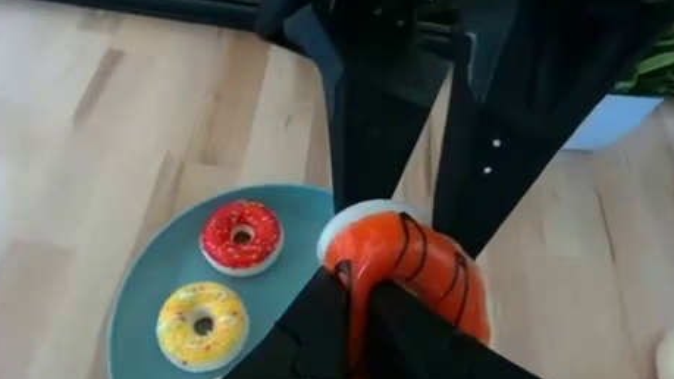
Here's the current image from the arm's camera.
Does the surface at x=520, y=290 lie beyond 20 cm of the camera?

yes

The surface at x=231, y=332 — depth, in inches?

10 in from the camera.

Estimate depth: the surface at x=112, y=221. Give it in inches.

I'd say 12 in.

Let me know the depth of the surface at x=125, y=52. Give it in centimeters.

Depth: 39 cm.

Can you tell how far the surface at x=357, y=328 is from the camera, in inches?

Roughly 4 in.

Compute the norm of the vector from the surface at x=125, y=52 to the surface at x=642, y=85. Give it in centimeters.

~39 cm

